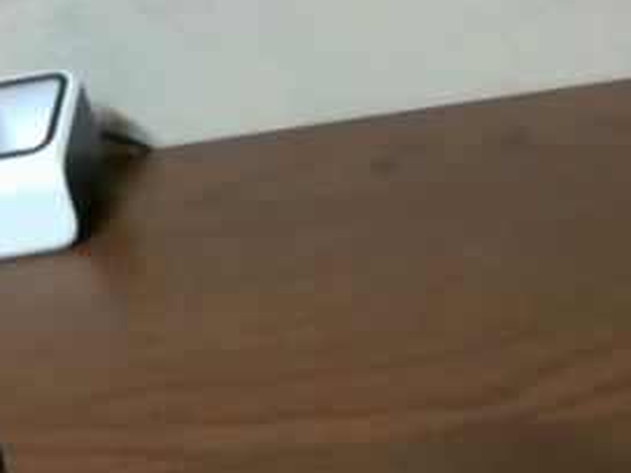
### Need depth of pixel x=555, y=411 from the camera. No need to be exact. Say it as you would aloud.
Thirty-one centimetres

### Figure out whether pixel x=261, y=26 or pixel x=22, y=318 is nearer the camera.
Pixel x=22, y=318

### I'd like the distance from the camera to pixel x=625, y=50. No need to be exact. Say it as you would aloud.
Fifty-six centimetres

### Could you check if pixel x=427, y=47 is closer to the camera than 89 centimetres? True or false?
True

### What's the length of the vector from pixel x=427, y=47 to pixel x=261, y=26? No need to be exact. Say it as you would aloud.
Thirteen centimetres

